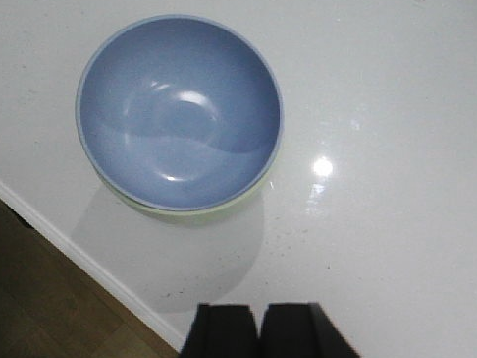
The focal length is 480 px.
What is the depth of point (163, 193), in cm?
34.9
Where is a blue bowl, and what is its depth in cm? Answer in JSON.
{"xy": [180, 107], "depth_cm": 38.1}
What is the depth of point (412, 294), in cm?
34.4
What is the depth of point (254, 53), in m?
0.334
